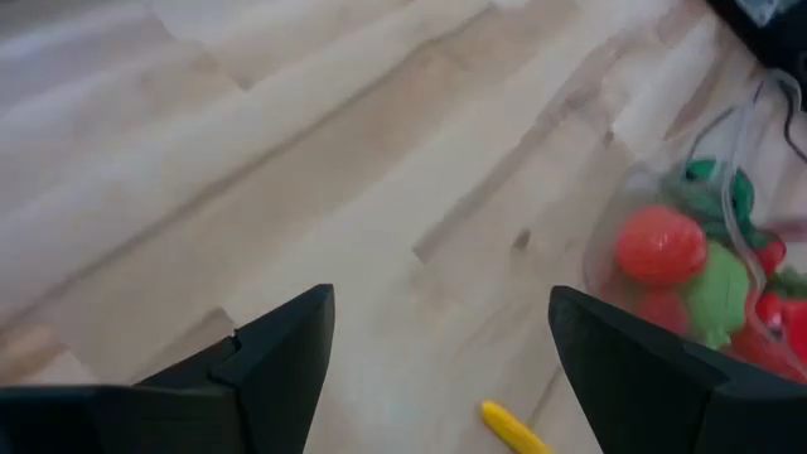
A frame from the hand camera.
### Give the horizontal offset in the image from the fingertips to the red cherry at <662, 238>. [inches] Round it. Digits only. Positive means left.
-6

### If the end effector travels 3.8 inches straight along where it's pointed, does it stop short of the red cherry at <662, 238>?
yes

